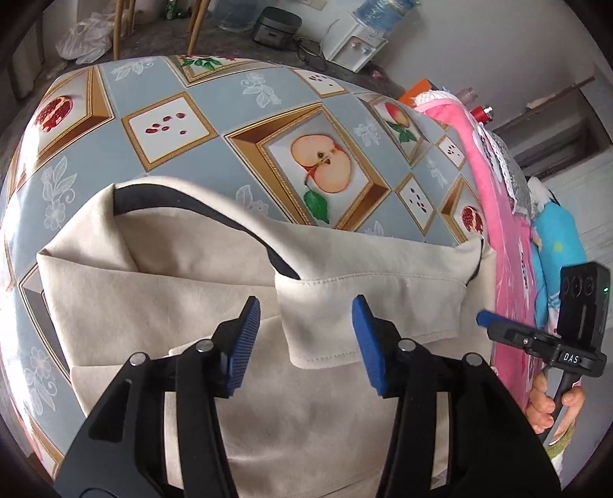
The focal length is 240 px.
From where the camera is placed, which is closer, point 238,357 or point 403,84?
point 238,357

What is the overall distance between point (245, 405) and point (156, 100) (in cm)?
24.8

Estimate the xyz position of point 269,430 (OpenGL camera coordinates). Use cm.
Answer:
(-2.4, -11.6, -11.1)

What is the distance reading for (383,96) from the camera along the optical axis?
0.332 m

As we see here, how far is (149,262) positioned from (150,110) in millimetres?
137

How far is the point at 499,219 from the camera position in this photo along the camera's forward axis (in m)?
0.383

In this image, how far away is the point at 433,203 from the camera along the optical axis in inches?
11.96

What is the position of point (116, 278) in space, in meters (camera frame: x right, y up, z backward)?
(-0.101, -0.018, -0.093)

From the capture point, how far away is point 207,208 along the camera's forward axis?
0.419 feet

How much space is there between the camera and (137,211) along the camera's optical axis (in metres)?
0.117

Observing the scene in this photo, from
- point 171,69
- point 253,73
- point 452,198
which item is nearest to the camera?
point 171,69

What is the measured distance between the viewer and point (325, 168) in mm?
217

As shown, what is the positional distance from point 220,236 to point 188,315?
54 millimetres

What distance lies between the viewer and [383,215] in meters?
0.239

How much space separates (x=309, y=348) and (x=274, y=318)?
29 mm

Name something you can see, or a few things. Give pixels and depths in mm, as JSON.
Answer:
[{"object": "beige garment", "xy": [191, 290], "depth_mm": 120}, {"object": "fruit-print tablecloth", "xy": [229, 100], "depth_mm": 185}]

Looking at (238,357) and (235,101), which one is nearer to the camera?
(238,357)

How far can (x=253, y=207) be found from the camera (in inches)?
6.74
